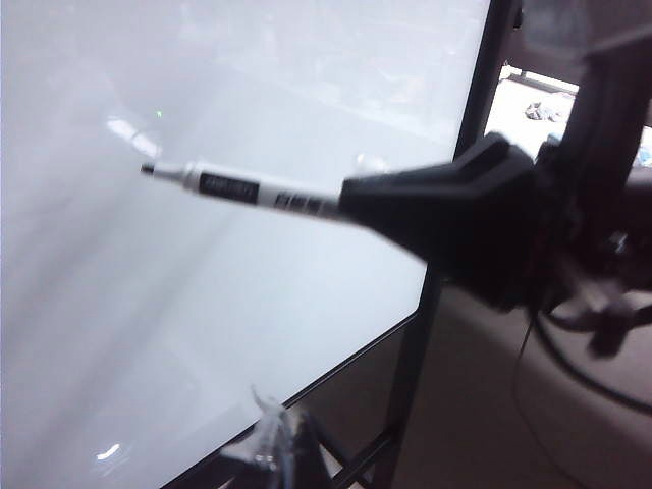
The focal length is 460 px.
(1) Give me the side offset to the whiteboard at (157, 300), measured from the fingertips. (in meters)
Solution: 0.134 m to the left.
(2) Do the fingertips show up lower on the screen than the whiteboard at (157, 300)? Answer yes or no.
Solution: Yes.
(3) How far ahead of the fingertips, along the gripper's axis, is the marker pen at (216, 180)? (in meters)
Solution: 0.135 m.
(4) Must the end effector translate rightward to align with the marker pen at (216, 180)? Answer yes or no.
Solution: No.
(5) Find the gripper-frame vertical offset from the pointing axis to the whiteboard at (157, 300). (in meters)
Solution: 0.137 m down.
